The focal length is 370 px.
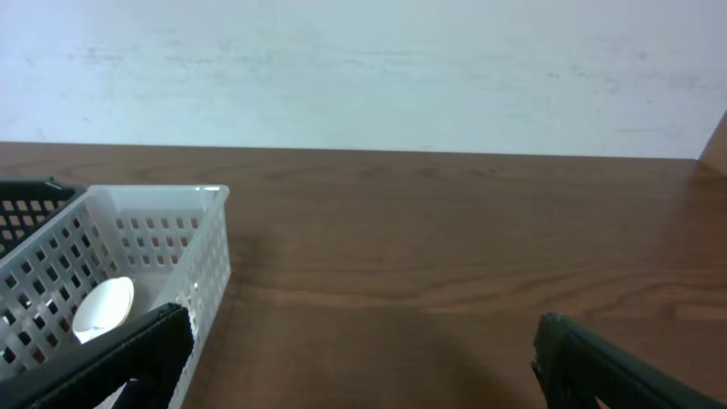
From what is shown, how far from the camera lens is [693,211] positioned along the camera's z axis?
47.2 cm

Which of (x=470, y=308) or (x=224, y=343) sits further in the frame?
(x=470, y=308)

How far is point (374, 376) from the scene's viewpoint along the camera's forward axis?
26.7 centimetres

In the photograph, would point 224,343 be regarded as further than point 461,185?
No

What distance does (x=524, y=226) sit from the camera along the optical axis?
1.428ft

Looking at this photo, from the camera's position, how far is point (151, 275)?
35.0cm

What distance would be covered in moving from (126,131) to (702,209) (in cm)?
85.3

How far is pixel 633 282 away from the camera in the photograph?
357mm

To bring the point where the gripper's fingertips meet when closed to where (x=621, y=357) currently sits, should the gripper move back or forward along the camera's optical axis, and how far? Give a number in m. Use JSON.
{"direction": "back", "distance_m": 0.024}

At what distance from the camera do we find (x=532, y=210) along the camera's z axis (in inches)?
18.44

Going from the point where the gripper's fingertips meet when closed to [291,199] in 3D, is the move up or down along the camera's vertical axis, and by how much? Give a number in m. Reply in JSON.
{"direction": "up", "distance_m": 0.039}

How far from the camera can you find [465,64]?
21.40 inches

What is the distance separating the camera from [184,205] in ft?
1.05

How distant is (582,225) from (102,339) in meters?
0.48

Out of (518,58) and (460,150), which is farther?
(460,150)

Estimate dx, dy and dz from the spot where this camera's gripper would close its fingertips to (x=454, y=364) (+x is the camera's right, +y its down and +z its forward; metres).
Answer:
(0.072, 0.087, 0.183)

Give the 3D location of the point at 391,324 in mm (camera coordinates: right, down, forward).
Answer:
(26, 102, 309)

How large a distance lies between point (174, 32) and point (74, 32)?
146mm

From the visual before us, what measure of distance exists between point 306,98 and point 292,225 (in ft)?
0.78

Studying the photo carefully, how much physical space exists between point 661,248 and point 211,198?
1.553 feet

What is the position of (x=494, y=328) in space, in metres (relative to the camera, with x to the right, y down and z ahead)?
(0.112, 0.105, 0.307)

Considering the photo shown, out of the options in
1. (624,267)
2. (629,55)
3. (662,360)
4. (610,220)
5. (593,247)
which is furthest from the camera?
(629,55)

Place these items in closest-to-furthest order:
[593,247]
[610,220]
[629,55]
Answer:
[593,247]
[610,220]
[629,55]

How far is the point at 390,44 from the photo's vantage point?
53.1 cm

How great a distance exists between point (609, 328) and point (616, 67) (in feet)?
1.38

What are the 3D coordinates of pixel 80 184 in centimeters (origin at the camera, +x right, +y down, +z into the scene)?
(-38.6, -2.5, 50.3)

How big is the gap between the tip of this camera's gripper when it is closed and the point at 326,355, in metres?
0.21
